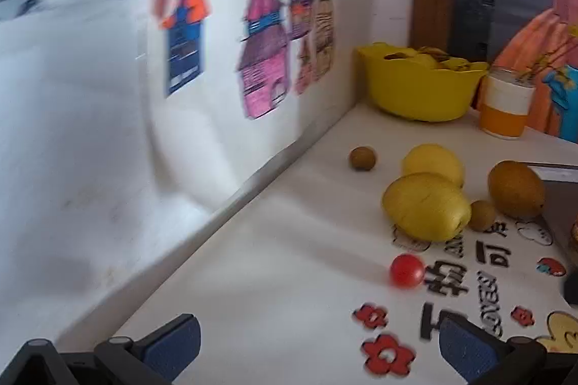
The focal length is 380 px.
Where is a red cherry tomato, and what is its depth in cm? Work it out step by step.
Position in the image: (406, 269)
Edges: (389, 271), (426, 271)
Apparent size = 426 - 389 = 37 px
Actual size ≈ 2.5 cm
Distance from the camera = focal length · actual size / apparent size = 380 · 2.5 / 37 = 25.7 cm
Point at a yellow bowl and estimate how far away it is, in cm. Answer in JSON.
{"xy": [418, 89], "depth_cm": 49.4}
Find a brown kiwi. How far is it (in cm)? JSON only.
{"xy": [515, 188], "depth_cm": 31.1}
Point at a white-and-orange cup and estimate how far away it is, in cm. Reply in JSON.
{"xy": [506, 104], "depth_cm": 50.4}
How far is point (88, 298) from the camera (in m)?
0.167
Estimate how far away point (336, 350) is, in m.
0.199
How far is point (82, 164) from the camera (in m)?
0.147
